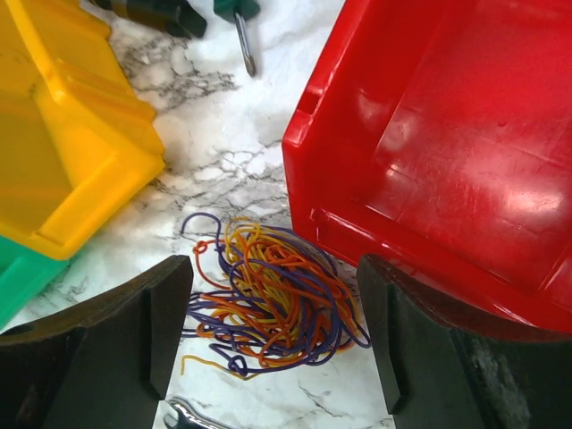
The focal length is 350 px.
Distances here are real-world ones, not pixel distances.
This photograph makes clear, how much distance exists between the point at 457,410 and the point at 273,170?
16.9 cm

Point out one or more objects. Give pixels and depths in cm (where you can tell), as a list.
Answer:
- cables [268,299]
- red bin [447,152]: 17.5 cm

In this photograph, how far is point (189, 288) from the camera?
146 mm

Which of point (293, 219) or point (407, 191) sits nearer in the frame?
point (293, 219)

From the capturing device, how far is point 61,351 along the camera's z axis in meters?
0.065

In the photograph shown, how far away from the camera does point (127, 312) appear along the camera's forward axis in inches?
3.56

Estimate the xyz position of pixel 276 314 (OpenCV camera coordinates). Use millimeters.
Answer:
(-6, 52, 187)

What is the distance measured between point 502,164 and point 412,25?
0.252ft

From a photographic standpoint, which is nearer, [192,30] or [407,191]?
[407,191]

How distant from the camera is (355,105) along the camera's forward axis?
5.65 inches

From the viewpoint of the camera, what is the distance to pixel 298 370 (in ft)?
0.690

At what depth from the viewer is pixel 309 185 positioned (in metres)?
0.143

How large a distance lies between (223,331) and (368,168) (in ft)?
0.421

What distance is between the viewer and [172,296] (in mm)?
123

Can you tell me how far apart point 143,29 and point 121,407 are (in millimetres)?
274

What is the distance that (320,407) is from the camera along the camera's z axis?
205mm

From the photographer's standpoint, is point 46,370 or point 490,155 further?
point 490,155

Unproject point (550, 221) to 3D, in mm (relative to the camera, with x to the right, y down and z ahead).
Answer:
(118, 2, 156)
